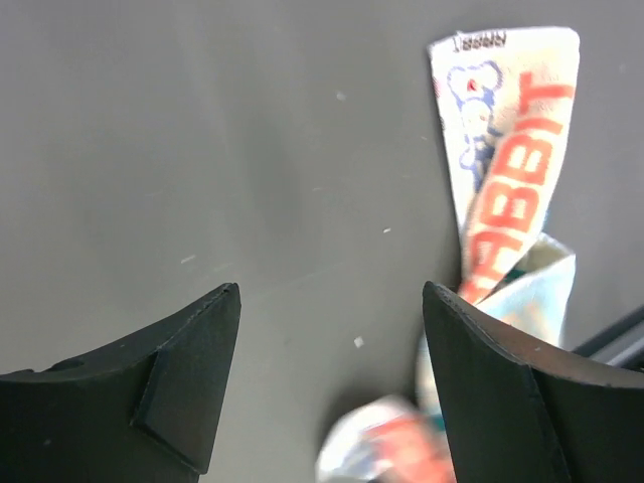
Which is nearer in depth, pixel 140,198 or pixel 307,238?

Depth-wise, of pixel 140,198 and pixel 307,238, the nearer is pixel 140,198.

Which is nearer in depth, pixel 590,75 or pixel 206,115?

Depth-wise, of pixel 590,75 and pixel 206,115, the nearer is pixel 206,115.

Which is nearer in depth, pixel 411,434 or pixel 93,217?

Depth-wise, of pixel 411,434 and pixel 93,217, the nearer is pixel 93,217.

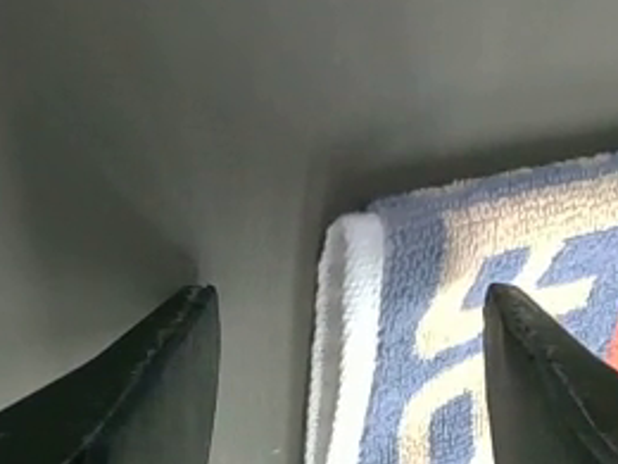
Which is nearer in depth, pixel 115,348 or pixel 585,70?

Depth-wise, of pixel 115,348 and pixel 585,70, the nearer is pixel 115,348.

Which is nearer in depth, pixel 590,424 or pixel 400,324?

Depth-wise, of pixel 590,424 and pixel 400,324, the nearer is pixel 590,424.

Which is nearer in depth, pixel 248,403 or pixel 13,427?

Depth-wise, of pixel 248,403 and pixel 13,427, the nearer is pixel 13,427.

